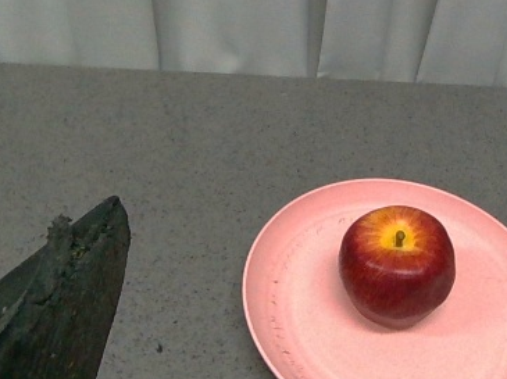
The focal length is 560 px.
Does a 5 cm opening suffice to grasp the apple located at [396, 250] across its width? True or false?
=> false
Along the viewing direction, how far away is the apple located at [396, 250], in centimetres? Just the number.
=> 36.9
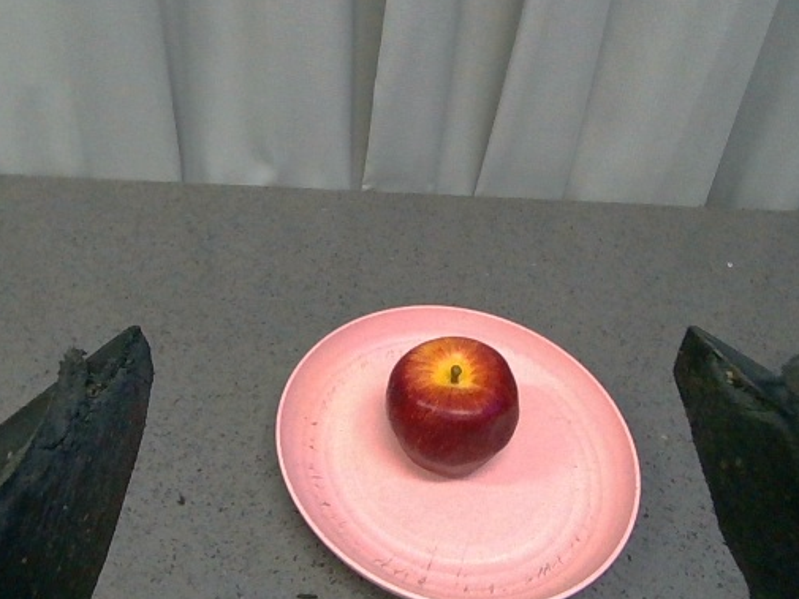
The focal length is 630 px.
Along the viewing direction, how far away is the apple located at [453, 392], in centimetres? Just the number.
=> 36.4
